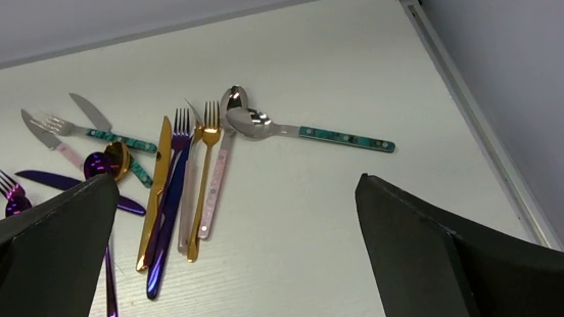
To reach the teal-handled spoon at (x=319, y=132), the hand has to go right.
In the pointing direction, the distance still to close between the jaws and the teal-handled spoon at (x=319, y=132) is 24.3 cm.
